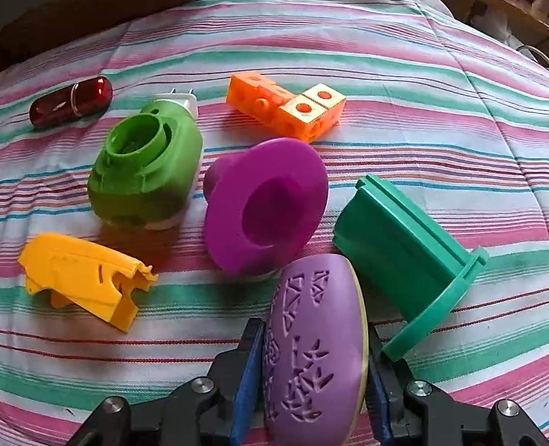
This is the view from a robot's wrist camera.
Depth to the spot at pixel (418, 302), please. Answer: 0.103 meters
Which would the camera see as farther away: the spot at pixel (532, 228) or the spot at pixel (245, 51)? Answer: the spot at pixel (245, 51)
How far off is the spot at pixel (375, 25) from whoever took this picture? Answer: 0.246 meters
Between the spot at pixel (532, 228) and the spot at pixel (256, 25), how far is it? Answer: 0.277 meters
